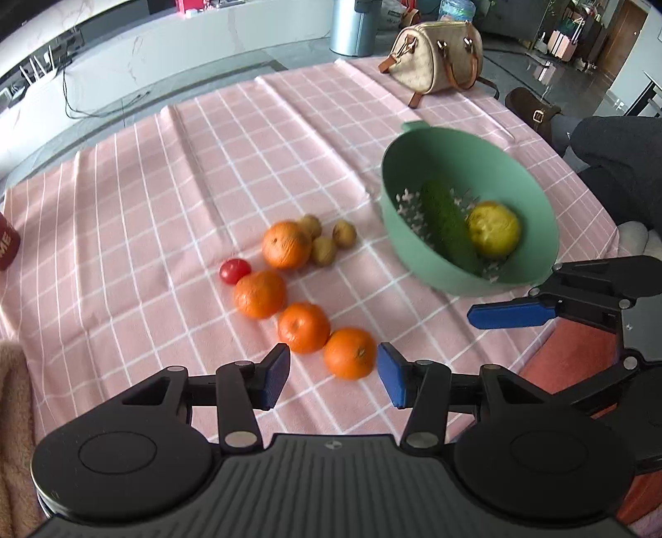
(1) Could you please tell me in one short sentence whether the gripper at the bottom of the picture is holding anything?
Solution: No, the gripper at the bottom is open and isn't holding anything.
(2) Camera distance of the whole handbag at (439,56), in cm? No need to be exact. Tell me briefly.
Solution: Close to 40 cm.
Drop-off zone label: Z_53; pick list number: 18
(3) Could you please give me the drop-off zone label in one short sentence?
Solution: The drop-off zone label is Z_53.
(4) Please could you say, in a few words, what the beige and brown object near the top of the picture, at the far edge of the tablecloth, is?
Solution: A handbag with brown handles
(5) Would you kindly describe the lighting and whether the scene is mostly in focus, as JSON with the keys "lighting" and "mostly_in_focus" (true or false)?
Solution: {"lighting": "bright", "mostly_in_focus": true}
